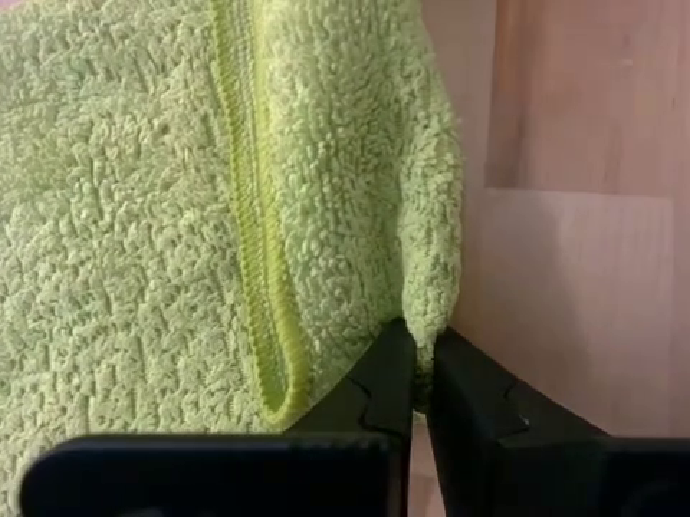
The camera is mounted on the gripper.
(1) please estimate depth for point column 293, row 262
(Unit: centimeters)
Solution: Point column 293, row 262 sits about 10.2 cm away.
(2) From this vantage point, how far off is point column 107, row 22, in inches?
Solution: Roughly 4.9 in from the viewpoint.
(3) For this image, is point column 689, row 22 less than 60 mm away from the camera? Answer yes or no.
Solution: No
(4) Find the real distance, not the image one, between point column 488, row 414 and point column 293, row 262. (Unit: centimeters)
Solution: About 5.4 cm, straight-line.
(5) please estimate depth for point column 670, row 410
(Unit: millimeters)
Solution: 93 mm.
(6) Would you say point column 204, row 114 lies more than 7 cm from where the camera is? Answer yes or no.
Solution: Yes
